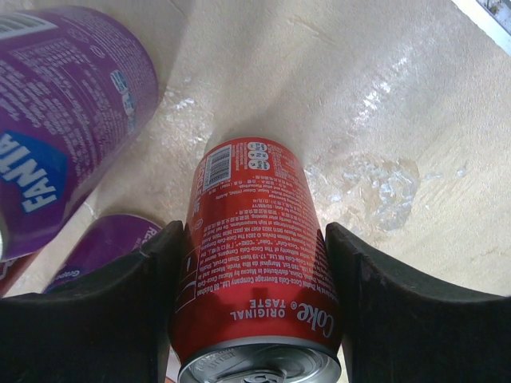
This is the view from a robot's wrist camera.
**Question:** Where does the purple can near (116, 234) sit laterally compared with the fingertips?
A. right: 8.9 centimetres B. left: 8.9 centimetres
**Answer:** B

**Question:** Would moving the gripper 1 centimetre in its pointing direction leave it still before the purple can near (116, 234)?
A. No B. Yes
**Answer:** B

